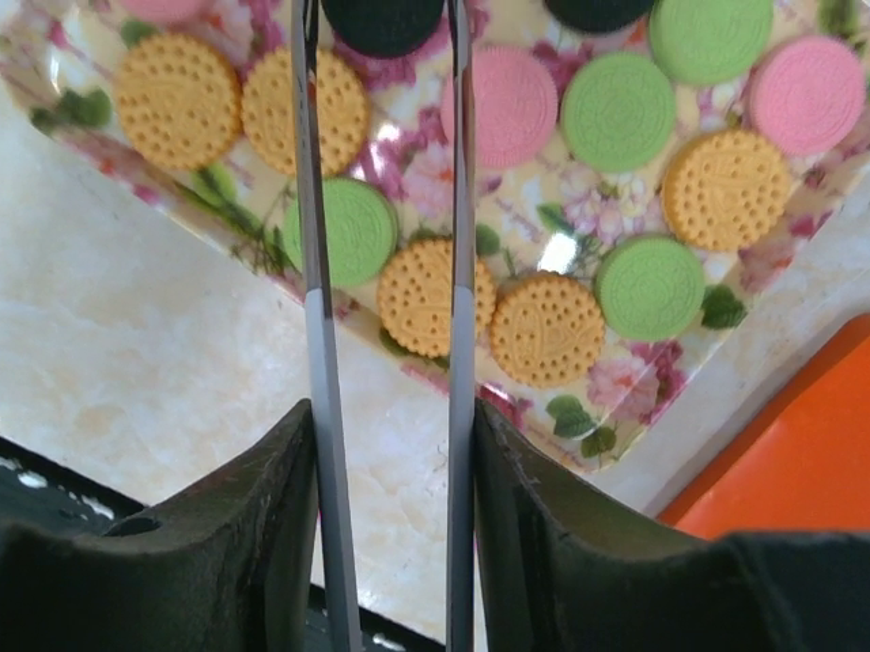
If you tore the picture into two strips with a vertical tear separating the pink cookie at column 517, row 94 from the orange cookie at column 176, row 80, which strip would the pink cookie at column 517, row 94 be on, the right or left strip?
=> right
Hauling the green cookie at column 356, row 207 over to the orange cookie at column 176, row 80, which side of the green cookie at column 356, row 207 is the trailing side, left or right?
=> right
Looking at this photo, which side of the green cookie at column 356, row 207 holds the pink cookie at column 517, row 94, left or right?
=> right
